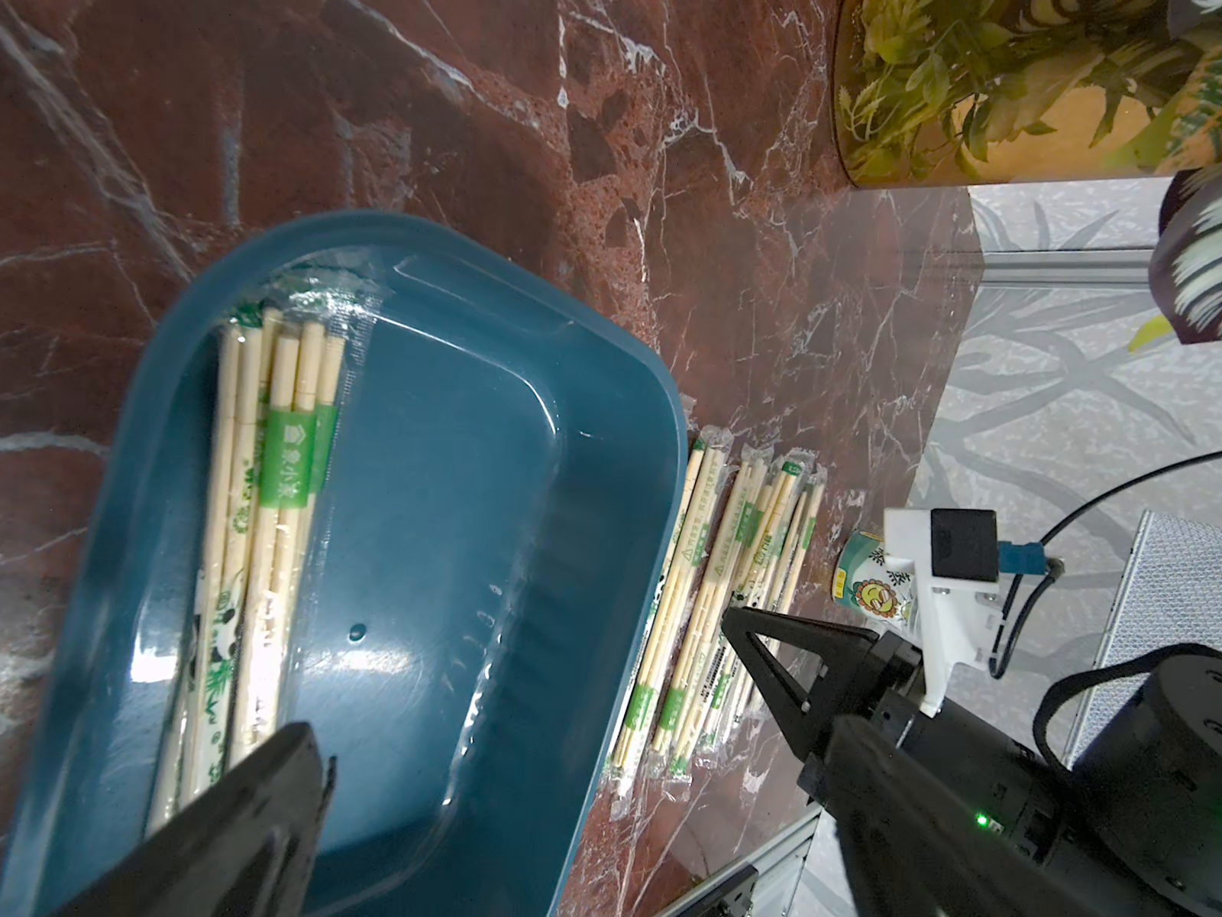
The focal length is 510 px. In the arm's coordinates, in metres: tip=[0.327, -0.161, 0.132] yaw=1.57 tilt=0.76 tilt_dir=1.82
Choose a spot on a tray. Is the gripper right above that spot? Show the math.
Tray: pixel (511, 434)
Spot straight below the gripper: (341, 536)
Error right in the image ≈ 0.071 m
Error up in the image ≈ 0.022 m
Image right, in the arm's axes = (cos(yaw), sin(yaw)) = (cos(1.57), sin(1.57)) = (0.001, 1.000)
Image up, in the arm's axes = (-sin(yaw), cos(yaw)) = (-1.000, 0.001)
Move = error right × image right + error up × image up = 0.071 × (0.001, 1.000) + 0.022 × (-1.000, 0.001) = (-0.022, 0.071) m
Target = tip + move = (0.327, -0.161) + (-0.022, 0.071) = (0.305, -0.090) m
Length of the move = √((-0.022)² + 0.071²) = 0.074 m
Lined up (within 0.02 m)? 0.074 ≥ 0.02, so no
